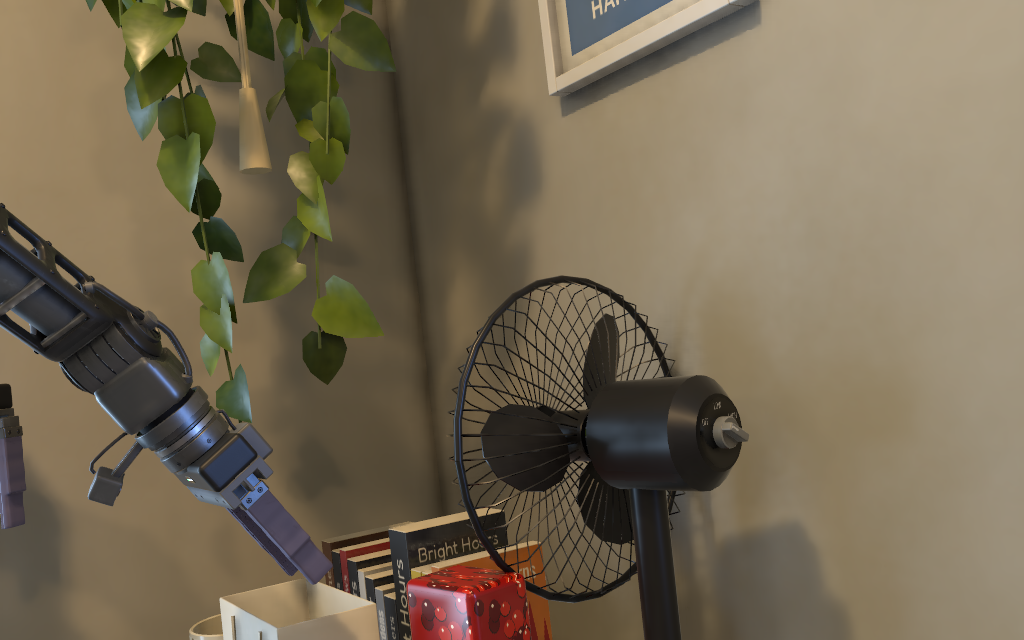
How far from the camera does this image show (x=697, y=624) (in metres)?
1.07

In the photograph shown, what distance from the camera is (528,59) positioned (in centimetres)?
126.5

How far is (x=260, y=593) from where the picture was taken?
1050mm

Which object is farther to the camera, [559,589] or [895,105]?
[559,589]

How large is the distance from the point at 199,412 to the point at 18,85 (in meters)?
0.72

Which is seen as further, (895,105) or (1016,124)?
(895,105)

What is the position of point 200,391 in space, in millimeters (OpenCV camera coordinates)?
(-273, 63, 837)

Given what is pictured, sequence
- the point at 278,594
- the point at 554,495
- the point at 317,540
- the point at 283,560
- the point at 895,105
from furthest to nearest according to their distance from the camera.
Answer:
the point at 317,540 > the point at 554,495 > the point at 278,594 > the point at 283,560 > the point at 895,105

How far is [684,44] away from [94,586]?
3.355 feet

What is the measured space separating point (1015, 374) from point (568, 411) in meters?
0.41

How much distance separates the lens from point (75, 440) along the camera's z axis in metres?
1.28

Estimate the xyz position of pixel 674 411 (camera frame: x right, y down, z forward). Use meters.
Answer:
(0.140, 0.079, 0.824)

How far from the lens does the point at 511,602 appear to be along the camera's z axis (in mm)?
857

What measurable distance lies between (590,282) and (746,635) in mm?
409

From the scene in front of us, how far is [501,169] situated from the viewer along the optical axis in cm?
134.0

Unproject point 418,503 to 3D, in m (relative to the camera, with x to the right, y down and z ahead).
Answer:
(-0.152, 0.297, 1.545)

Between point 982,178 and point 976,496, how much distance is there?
258 mm

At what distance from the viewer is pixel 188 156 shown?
3.188 feet

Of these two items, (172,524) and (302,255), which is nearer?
(172,524)

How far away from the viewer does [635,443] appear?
2.774 ft

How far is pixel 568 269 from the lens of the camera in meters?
1.23

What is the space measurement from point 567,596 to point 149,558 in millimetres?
682

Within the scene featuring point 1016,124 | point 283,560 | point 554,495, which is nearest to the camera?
point 1016,124
